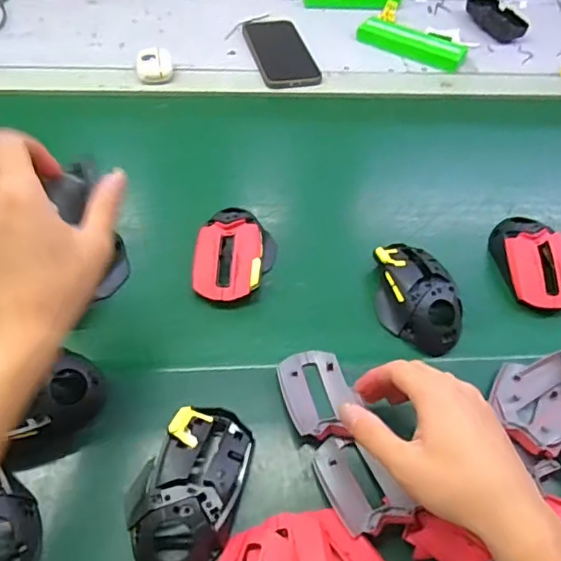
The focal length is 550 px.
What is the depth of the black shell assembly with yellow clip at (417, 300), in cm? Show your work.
Edge pixels: (421, 248), (421, 352)
Physical size parallel to the image plane ≈ 9.6 cm
Size in the image = 352 − 248 = 104 px
Depth = focal length × physical size / size in the image = 550 × 9.6 / 104 = 50.8 cm
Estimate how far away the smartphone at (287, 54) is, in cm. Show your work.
Edge pixels: (243, 25), (320, 82)
Physical size parallel to the image plane ≈ 13.4 cm
Size in the image = √((320 − 243)² + (82 − 25)²) = 96 px
Depth = focal length × physical size / size in the image = 550 × 13.4 / 96 = 76.8 cm
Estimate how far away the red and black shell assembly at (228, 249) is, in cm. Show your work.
Edge pixels: (231, 207), (231, 303)
Physical size parallel to the image plane ≈ 9.1 cm
Size in the image = 303 − 207 = 96 px
Depth = focal length × physical size / size in the image = 550 × 9.1 / 96 = 52.1 cm
